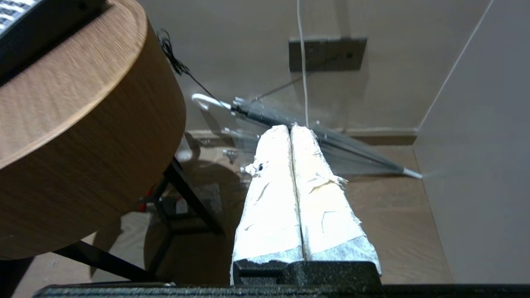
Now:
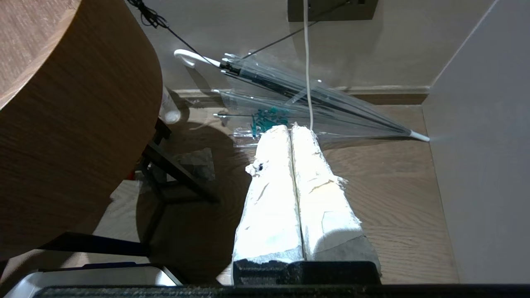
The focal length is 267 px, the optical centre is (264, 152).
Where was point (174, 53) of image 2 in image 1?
[192, 97]
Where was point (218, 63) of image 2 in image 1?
[229, 106]
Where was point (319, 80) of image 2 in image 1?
[318, 121]
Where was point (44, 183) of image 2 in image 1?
[96, 179]
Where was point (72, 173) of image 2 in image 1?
[115, 174]
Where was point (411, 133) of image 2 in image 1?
[404, 170]
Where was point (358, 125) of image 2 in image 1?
[354, 162]
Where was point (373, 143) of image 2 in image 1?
[369, 180]
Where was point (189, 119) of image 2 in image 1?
[200, 157]
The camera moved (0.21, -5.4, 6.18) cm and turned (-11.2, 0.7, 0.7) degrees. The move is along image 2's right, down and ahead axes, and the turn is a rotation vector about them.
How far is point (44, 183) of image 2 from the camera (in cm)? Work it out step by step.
In image 1: (96, 179)
Lens distortion: small
Corrected for the turn = (96, 179) rotated by (11.2, -0.7, -0.7) degrees = (92, 129)
Shift in y = 129 - 183 = -54 px
Pixels from centre = 129 - 152 = -23 px
Depth = (focal length * move down - pixels from centre * move ahead) / shift = (267 * (-5.4) - (-23) * 6.18) / (-54) = (-1441.8 - (-142.14)) / (-54) = -1299.66 / (-54) = 24.1 cm
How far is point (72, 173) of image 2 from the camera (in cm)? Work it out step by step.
In image 1: (115, 174)
Lens distortion: small
Corrected for the turn = (115, 174) rotated by (11.2, -0.7, -0.7) degrees = (110, 123)
Shift in y = 123 - 173 = -50 px
Pixels from centre = 123 - 152 = -29 px
Depth = (focal length * move down - pixels from centre * move ahead) / shift = (267 * (-5.4) - (-29) * 6.18) / (-50) = (-1441.8 - (-179.22)) / (-50) = -1262.58 / (-50) = 25.3 cm
